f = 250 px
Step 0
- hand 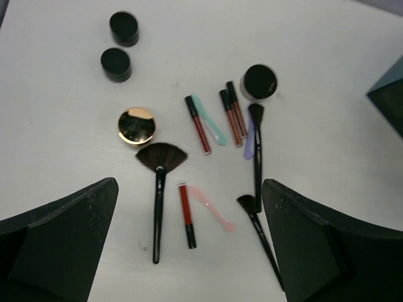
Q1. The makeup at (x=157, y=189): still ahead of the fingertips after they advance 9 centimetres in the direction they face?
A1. Yes.

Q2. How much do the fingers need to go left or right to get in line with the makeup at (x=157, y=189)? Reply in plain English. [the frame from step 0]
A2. The side offset from the fingertips to the makeup at (x=157, y=189) works out to 6 centimetres to the left.

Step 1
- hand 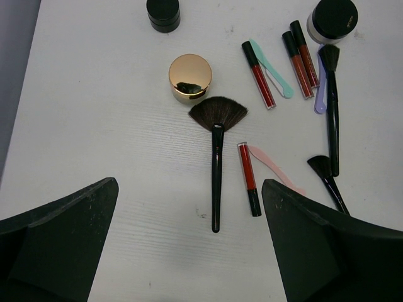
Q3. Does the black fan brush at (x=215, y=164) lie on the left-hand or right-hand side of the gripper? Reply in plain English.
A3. In the photo, the black fan brush at (x=215, y=164) is found to the right of the gripper.

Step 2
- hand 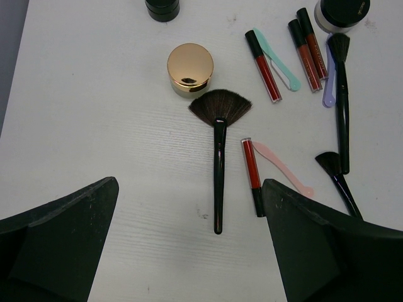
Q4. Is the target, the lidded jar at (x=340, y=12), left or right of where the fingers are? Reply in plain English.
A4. Compared with the jaws, the lidded jar at (x=340, y=12) is off to the right.

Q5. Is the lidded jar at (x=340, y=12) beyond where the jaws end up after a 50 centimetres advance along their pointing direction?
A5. No.

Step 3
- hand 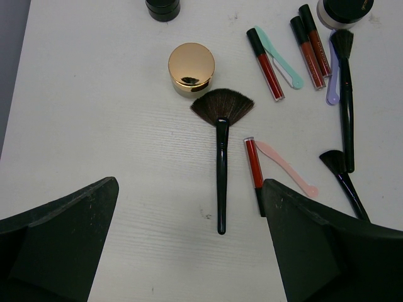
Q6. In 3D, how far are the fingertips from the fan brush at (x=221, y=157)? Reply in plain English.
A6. From the fingertips, the distance to the fan brush at (x=221, y=157) comes to 17 centimetres.

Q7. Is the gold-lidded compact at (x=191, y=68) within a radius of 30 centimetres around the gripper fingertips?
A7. Yes.

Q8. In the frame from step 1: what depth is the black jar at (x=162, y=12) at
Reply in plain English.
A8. The range from the camera to the black jar at (x=162, y=12) is 33 centimetres.

